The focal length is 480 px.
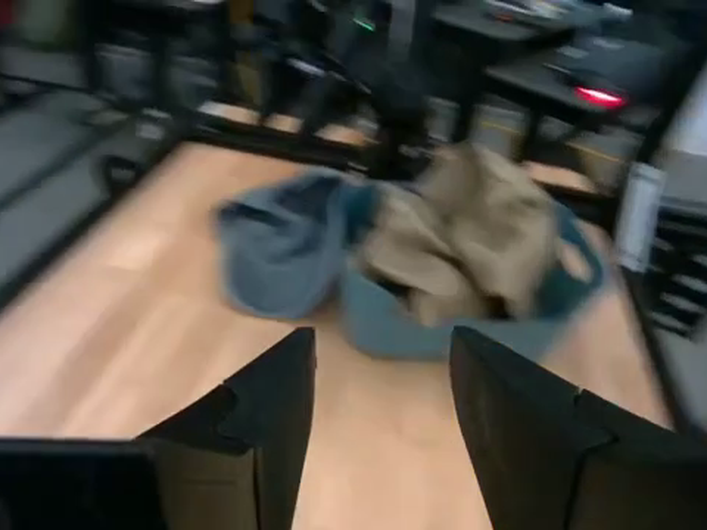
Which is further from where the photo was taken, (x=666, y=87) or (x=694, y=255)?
(x=694, y=255)

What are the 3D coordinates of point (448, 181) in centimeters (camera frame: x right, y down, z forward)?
(10.8, -9.6, 55.8)

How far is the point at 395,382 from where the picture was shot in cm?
50.6

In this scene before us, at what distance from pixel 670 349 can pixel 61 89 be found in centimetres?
362.4

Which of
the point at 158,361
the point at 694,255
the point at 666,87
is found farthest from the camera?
the point at 694,255

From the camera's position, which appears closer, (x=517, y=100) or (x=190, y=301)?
(x=190, y=301)

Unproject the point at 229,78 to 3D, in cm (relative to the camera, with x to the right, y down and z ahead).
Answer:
(-63.5, -94.5, 239.1)

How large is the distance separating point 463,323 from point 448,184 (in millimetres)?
166

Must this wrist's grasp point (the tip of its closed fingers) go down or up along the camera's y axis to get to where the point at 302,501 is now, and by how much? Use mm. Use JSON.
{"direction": "down", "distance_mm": 177}

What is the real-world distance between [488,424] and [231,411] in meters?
0.04

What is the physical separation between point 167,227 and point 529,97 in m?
0.92

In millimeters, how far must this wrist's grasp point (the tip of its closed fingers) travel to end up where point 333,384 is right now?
395

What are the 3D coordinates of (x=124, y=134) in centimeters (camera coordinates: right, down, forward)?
(-133.4, -75.8, 270.0)

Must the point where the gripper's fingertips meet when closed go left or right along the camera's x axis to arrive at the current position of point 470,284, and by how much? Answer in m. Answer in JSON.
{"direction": "right", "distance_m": 0.111}

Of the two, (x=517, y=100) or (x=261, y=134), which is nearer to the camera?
(x=261, y=134)

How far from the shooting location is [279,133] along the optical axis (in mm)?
902

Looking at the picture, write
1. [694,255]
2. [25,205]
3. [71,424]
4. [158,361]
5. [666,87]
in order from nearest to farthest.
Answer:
[71,424] < [158,361] < [666,87] < [694,255] < [25,205]

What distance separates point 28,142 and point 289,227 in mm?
2555

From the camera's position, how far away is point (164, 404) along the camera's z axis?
1.450 feet

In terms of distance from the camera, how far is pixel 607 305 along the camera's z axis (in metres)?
0.66

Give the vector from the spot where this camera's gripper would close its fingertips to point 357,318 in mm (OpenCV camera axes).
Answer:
(-1, 35, 381)

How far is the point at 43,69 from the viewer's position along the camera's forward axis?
10.545 feet

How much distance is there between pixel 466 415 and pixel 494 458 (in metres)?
0.01

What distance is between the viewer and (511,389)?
3.12 inches

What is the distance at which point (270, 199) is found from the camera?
68.3cm

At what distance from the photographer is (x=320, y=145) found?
884mm

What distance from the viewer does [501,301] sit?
19.79 inches
